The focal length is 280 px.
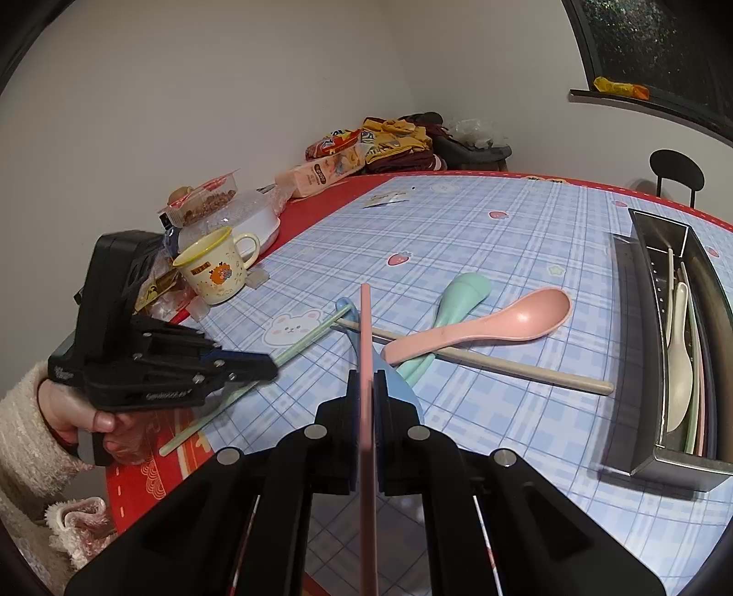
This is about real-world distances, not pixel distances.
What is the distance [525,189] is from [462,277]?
29.6cm

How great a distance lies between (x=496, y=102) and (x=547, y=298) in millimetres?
1186

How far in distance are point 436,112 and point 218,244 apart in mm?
1234

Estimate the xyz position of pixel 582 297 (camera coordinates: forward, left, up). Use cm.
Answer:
(18.8, -18.5, 0.6)

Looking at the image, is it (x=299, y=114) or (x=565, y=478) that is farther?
(x=299, y=114)

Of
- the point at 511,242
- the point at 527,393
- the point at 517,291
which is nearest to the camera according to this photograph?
the point at 527,393

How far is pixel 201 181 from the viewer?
24.00 inches

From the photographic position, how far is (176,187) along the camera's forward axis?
0.57 metres

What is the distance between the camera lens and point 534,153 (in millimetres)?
918

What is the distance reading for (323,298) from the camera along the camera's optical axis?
0.30 metres

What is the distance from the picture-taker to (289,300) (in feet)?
1.05

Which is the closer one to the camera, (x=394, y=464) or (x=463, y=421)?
(x=394, y=464)

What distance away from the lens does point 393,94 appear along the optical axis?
3.291ft

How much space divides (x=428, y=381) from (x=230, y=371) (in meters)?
0.14

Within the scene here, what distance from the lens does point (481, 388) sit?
0.538 ft

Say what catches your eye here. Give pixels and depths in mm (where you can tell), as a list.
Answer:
- yellow-rimmed cartoon mug (216, 271): 336 mm
- pink spoon (495, 323): 182 mm
- white bowl (257, 220): 437 mm
- steel utensil tray (654, 366)
- food container (202, 202): 398 mm
- pink chopstick (365, 330)

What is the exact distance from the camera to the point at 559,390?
140 mm

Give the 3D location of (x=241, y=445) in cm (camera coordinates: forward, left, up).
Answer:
(17.8, 9.3, -10.6)
